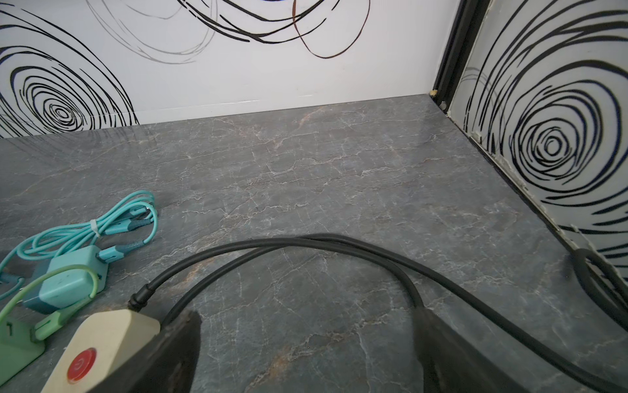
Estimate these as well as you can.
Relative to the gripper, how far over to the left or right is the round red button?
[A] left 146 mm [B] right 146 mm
[A]
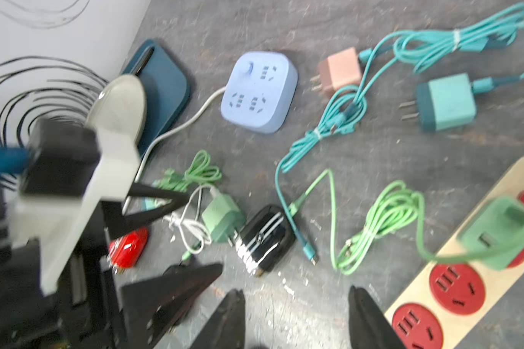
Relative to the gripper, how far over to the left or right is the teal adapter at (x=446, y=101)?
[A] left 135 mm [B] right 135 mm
[B]
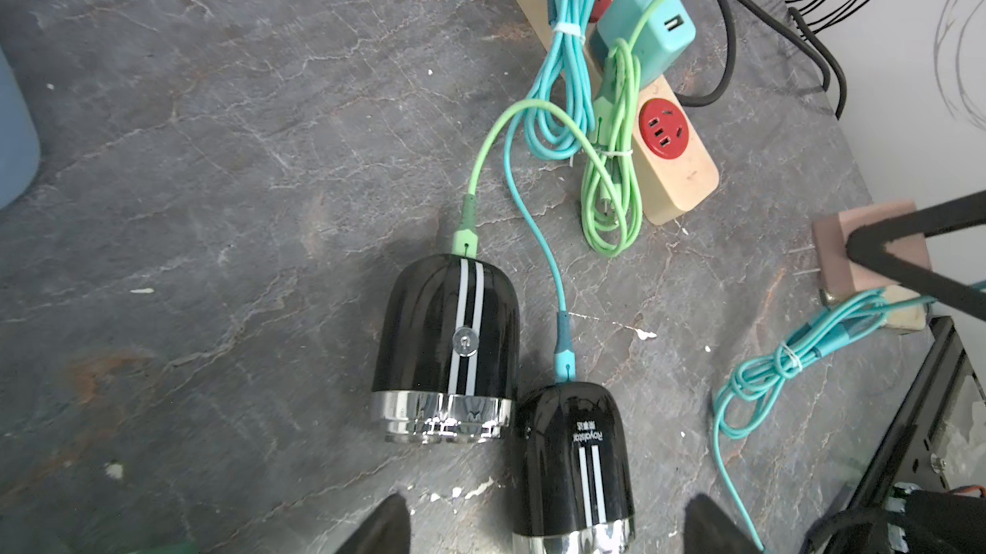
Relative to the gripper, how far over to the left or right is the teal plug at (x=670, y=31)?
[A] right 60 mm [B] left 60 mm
[A]
